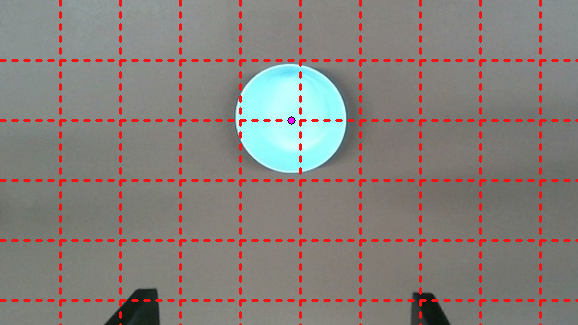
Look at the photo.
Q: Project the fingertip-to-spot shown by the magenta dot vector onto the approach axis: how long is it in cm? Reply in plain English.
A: Along where the gripper points, the separation between its tips and the spot shown by the magenta dot is 35.7 centimetres.
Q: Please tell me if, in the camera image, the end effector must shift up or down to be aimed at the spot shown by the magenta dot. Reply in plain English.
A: In the camera picture, the vertical way to aim at the spot shown by the magenta dot is up.
